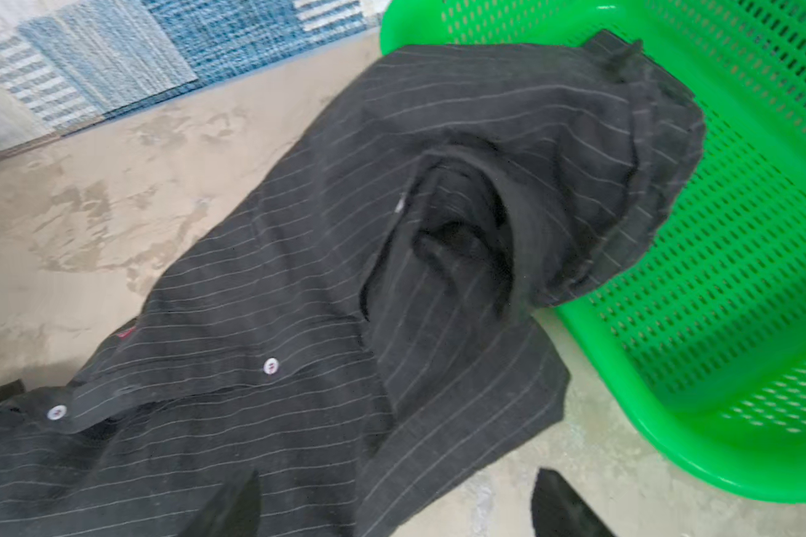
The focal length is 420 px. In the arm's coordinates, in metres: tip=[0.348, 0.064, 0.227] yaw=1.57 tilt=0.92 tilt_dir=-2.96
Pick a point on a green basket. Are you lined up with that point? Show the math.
Green basket: at (789, 344)
Going straight down, the gripper lands at: (450, 483)
Offset right in the picture ≈ 0.213 m
Offset up in the picture ≈ 0.073 m
Picture right, in the arm's axes = (cos(yaw), sin(yaw)) = (cos(1.57), sin(1.57)) = (0.001, 1.000)
Picture up, in the arm's axes = (-sin(yaw), cos(yaw)) = (-1.000, 0.001)
Move = offset right × picture right + offset up × picture up = 0.213 × (0.001, 1.000) + 0.073 × (-1.000, 0.001) = (-0.073, 0.213) m
New position = tip + move = (0.348, 0.064) + (-0.073, 0.213) = (0.275, 0.277) m
Distance to move = √((-0.073)² + 0.213²) = 0.225 m
Lined up (within 0.02 m)? 0.225 ≥ 0.02, so no
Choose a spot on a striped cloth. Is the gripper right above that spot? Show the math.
Striped cloth: at (334, 352)
Going straight down, the gripper lands at: (450, 483)
Offset right in the picture ≈ -0.088 m
Offset up in the picture ≈ 0.081 m
Picture right, in the arm's axes = (cos(yaw), sin(yaw)) = (cos(1.57), sin(1.57)) = (0.001, 1.000)
Picture up, in the arm's axes = (-sin(yaw), cos(yaw)) = (-1.000, 0.001)
Move = offset right × picture right + offset up × picture up = -0.088 × (0.001, 1.000) + 0.081 × (-1.000, 0.001) = (-0.081, -0.088) m
New position = tip + move = (0.348, 0.064) + (-0.081, -0.088) = (0.267, -0.024) m
Distance to move = √((-0.081)² + (-0.088)²) = 0.120 m
Lined up (within 0.02 m)? 0.120 ≥ 0.02, so no
